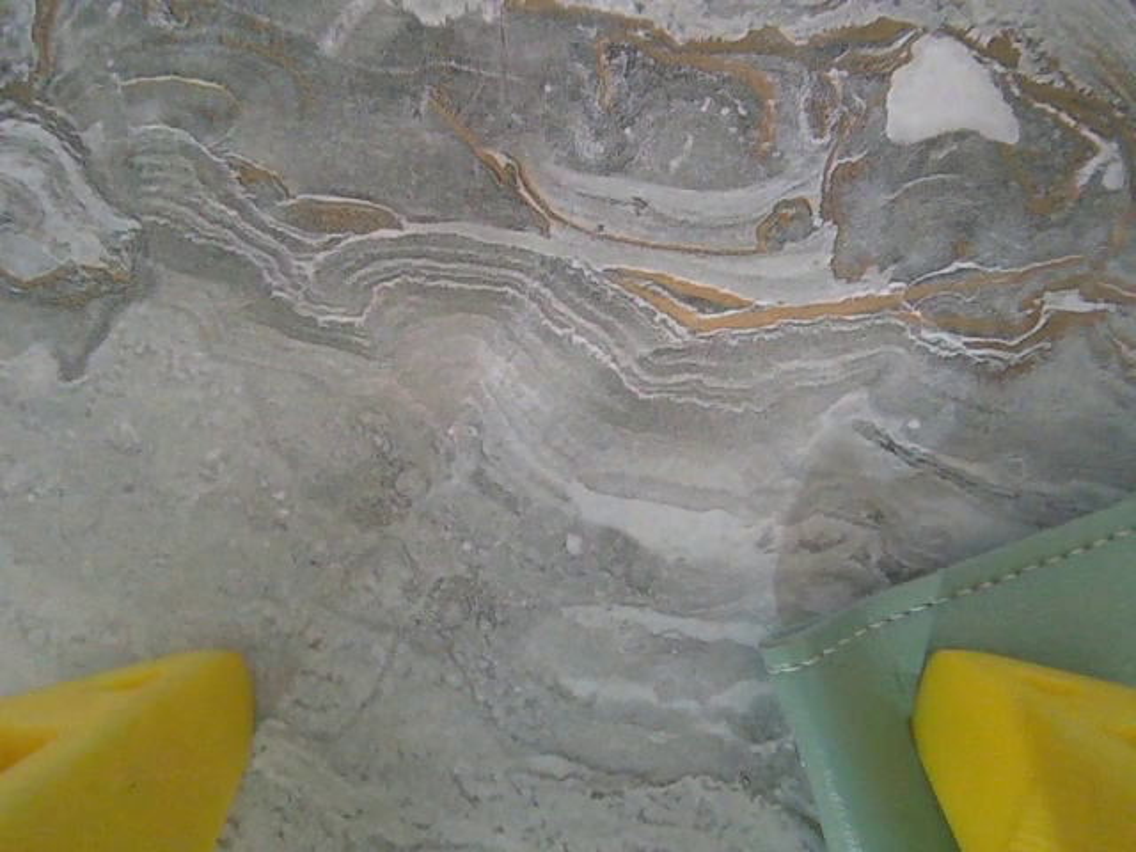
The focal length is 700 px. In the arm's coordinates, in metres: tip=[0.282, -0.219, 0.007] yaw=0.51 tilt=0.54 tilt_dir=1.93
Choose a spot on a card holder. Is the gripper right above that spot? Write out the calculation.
Card holder: at (870, 684)
Spot straight below the gripper: (583, 681)
Offset right in the picture: about 0.037 m
Offset up in the picture: about 0.001 m
Picture right, in the arm's axes = (cos(yaw), sin(yaw)) = (cos(0.51), sin(0.51)) = (0.873, 0.488)
Picture up, in the arm's axes = (-sin(yaw), cos(yaw)) = (-0.488, 0.873)
Move = offset right * picture right + offset up * picture up = 0.037 * (0.873, 0.488) + 0.001 * (-0.488, 0.873) = (0.032, 0.019) m
Target = tip + move = (0.282, -0.219) + (0.032, 0.019) = (0.314, -0.200) m
Length of the move = sqrt(0.032^2 + 0.019^2) = 0.037 m
Lined up (within 0.02 m)? 0.037 >= 0.02, so no
